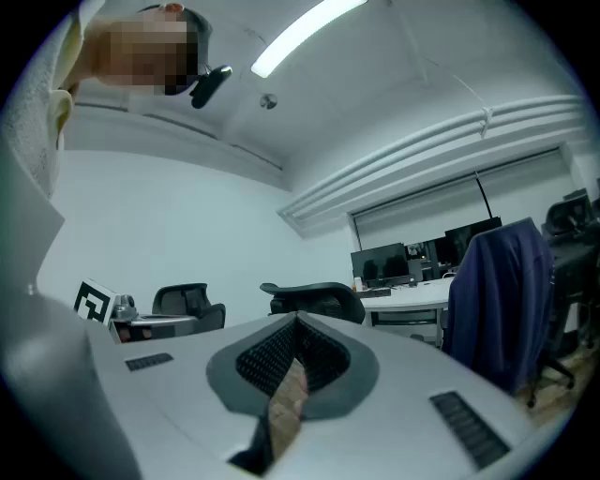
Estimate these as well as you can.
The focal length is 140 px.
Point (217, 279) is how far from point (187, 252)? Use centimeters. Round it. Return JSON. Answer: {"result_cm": 39}
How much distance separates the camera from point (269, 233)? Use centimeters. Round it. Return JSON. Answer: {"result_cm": 190}
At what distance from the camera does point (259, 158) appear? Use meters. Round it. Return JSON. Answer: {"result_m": 2.11}
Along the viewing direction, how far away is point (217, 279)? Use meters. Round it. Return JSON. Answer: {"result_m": 1.28}
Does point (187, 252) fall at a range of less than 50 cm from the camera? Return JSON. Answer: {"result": false}
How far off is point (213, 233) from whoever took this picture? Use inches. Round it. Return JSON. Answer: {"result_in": 53}
